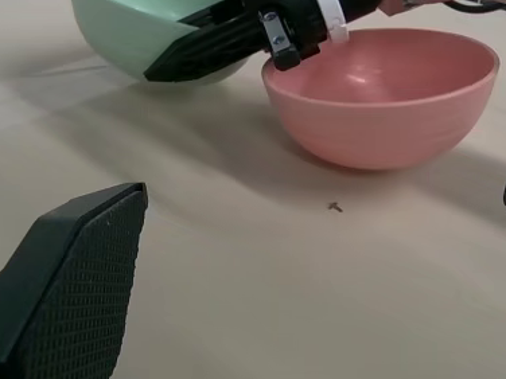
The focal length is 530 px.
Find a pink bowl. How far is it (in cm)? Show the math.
Position in the image: (408, 113)
Edges: (271, 99), (487, 99)
Size in the image = 487 − 271 = 216 px
Actual size ≈ 11.7 cm
Depth = focal length × actual size / size in the image = 530 × 11.7 / 216 = 28.7 cm
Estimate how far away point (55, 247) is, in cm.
7.0
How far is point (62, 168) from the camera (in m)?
0.294
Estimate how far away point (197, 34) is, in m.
0.308
